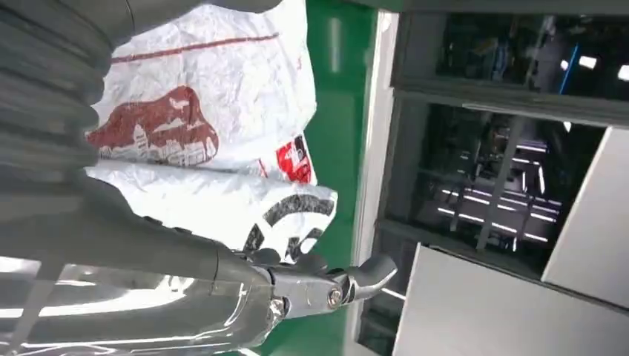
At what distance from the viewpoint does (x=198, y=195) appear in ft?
1.000

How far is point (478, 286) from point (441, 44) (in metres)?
1.917

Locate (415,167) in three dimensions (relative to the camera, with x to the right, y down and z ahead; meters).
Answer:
(0.855, -0.105, 2.747)

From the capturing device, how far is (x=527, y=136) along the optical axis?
90.64 inches

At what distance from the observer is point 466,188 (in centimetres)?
260.4

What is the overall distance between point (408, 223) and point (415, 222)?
6.2 centimetres

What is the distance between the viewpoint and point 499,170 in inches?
96.59

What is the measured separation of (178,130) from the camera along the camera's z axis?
28.8 cm

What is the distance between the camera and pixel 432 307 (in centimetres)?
277.7

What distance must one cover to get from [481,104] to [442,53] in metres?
0.472

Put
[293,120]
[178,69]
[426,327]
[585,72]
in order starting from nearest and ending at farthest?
[178,69] < [293,120] < [585,72] < [426,327]

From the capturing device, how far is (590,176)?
212.3 centimetres

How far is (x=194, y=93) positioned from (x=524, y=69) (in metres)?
2.527

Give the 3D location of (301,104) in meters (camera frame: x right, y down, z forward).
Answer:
(-0.017, -0.097, 0.409)

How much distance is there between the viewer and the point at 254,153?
1.232 feet

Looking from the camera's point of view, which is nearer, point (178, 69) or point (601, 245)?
point (178, 69)

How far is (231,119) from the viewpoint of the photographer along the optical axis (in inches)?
13.07

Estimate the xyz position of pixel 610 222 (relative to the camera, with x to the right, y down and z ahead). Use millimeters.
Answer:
(1980, 287, 2133)

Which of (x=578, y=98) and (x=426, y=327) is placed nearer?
(x=578, y=98)

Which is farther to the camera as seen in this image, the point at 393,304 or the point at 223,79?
the point at 393,304

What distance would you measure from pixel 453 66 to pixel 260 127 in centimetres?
240.9

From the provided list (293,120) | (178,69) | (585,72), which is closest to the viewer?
(178,69)

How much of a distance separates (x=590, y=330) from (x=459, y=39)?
2.300 metres
